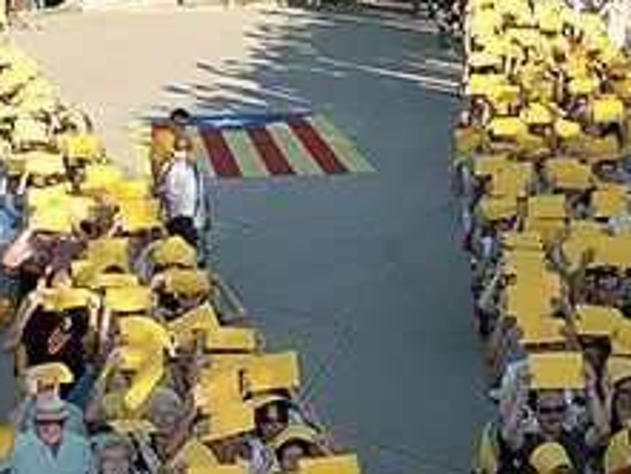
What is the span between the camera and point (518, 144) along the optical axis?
45.9ft

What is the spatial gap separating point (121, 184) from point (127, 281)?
256 centimetres

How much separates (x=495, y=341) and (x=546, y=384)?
4.92ft

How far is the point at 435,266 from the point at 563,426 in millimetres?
7703

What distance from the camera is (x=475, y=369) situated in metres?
13.2

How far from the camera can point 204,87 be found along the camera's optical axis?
1061 inches

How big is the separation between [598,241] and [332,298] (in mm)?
5032

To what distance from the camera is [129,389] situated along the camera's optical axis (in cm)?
884

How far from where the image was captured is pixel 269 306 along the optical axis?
15.0m

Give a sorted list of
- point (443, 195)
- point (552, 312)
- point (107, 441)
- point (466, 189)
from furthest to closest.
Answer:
point (443, 195), point (466, 189), point (552, 312), point (107, 441)

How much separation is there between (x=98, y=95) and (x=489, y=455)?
17.9m

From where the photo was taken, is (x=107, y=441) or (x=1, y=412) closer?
(x=107, y=441)

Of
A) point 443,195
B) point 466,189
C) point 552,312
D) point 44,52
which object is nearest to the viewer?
point 552,312

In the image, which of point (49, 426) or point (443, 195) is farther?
point (443, 195)

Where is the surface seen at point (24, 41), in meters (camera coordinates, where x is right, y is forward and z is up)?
(-4.84, 31.48, 3.26)

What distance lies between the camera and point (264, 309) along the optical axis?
14.9m

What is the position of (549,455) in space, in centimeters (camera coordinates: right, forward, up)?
(94, 747, -88)

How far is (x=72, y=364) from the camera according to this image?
1028cm

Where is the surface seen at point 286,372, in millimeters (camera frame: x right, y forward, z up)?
(-127, 8334, -606)

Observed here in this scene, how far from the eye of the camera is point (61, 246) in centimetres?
1122

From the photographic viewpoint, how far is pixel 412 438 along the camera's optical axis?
465 inches

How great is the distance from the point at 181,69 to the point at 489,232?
16681 millimetres
